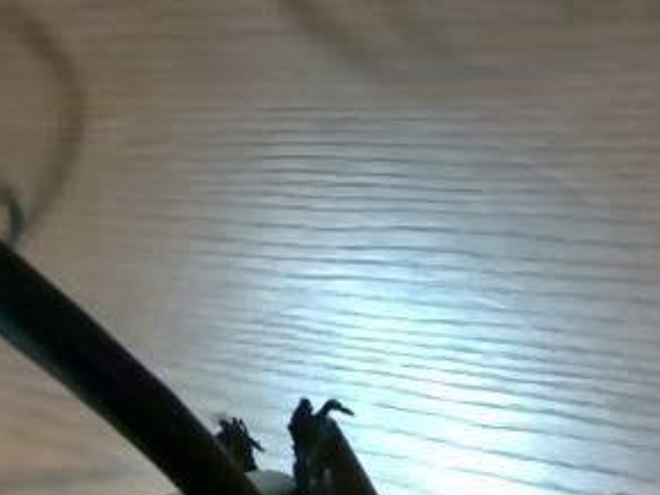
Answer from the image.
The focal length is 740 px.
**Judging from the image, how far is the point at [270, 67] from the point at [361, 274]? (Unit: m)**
0.066 m

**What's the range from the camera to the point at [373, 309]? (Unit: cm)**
22.3 cm

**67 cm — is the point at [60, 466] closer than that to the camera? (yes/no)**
yes

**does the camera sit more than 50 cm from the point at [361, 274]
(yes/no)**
no

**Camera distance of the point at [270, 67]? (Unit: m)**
0.208 m

